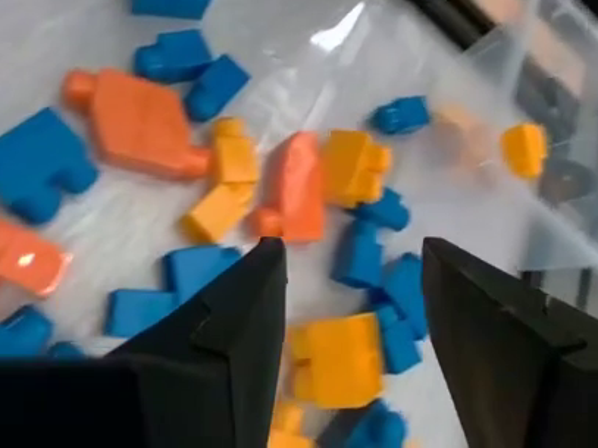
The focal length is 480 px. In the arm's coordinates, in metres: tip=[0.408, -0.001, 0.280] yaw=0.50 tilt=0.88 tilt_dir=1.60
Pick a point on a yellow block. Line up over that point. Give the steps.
Yellow block: pixel (335, 359)
Going straight down, the gripper lands at: (128, 344)
Gap right in the image ~ 0.145 m
Gap up in the image ~ -0.008 m
Image right, in the arm's axes = (cos(yaw), sin(yaw)) = (cos(0.50), sin(0.50)) = (0.878, 0.479)
Image up, in the arm's axes = (-sin(yaw), cos(yaw)) = (-0.479, 0.878)
Move = gap right * image right + gap up * image up = 0.145 * (0.878, 0.479) + (-0.008) * (-0.479, 0.878) = (0.131, 0.062) m
New position = tip + move = (0.408, -0.001) + (0.131, 0.062) = (0.539, 0.061) m
Length of the move = sqrt(0.131**2 + 0.062**2) = 0.145 m
Lined up before moving (within 0.02 m)? 0.145 >= 0.02, so no
